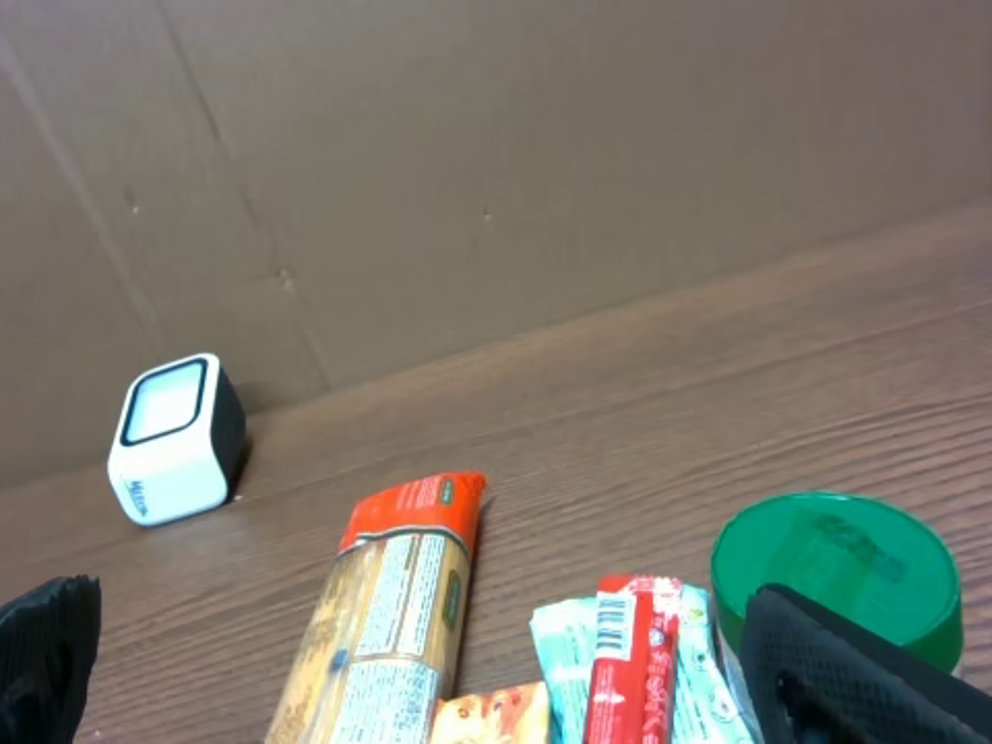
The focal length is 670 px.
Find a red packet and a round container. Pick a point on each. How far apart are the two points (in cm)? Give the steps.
Red packet: at (639, 600), depth ≈ 26.9 cm
Round container: at (827, 544), depth ≈ 20.4 cm
Offset in the image plane ≈ 5.4 cm
Depth offset = 26.9 - 20.4 = 6.5 cm
Straight-line distance = sqrt(offset in the image plane^2 + depth offset^2) = sqrt(5.4^2 + 6.5^2) = 8.5 cm
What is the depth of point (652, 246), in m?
0.586
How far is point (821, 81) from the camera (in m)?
0.524
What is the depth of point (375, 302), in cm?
62.0
